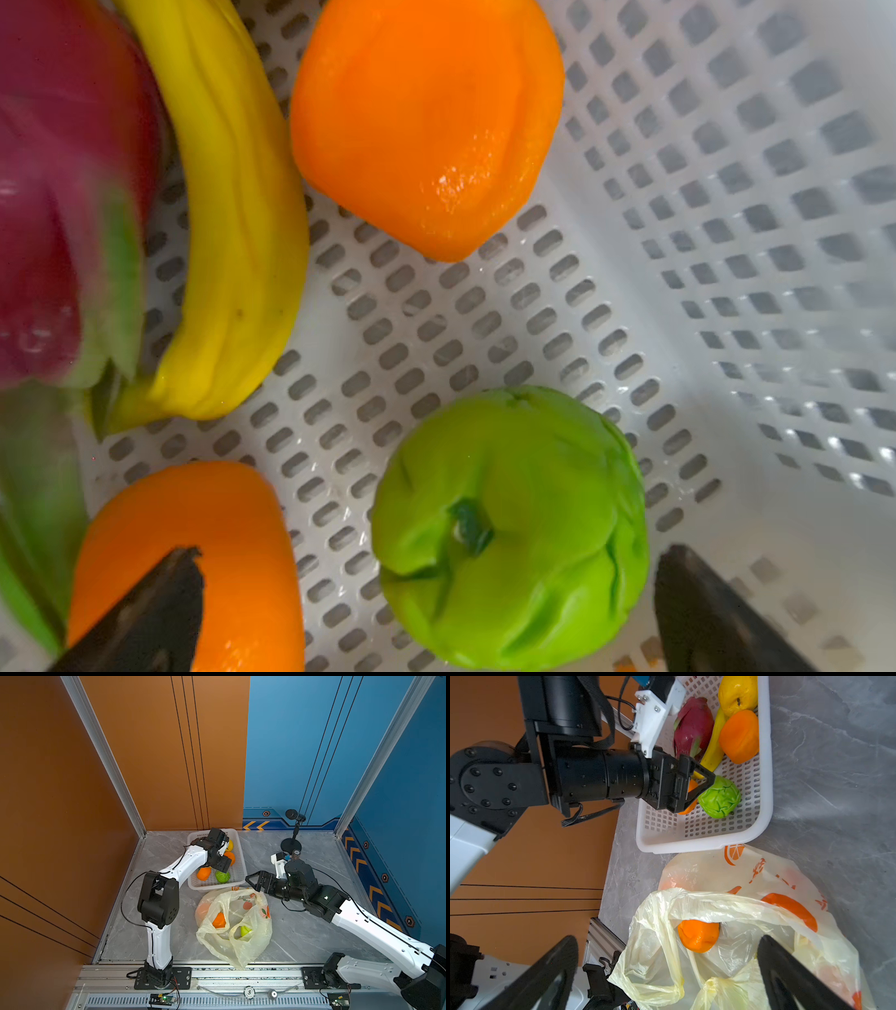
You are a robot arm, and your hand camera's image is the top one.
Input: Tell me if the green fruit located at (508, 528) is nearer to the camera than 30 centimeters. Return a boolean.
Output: true
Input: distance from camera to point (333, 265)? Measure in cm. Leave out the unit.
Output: 18.1
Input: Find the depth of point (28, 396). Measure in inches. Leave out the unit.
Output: 5.5
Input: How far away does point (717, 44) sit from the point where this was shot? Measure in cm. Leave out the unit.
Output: 10.5
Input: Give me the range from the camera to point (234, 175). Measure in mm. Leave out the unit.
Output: 144
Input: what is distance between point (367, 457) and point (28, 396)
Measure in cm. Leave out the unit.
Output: 9.7
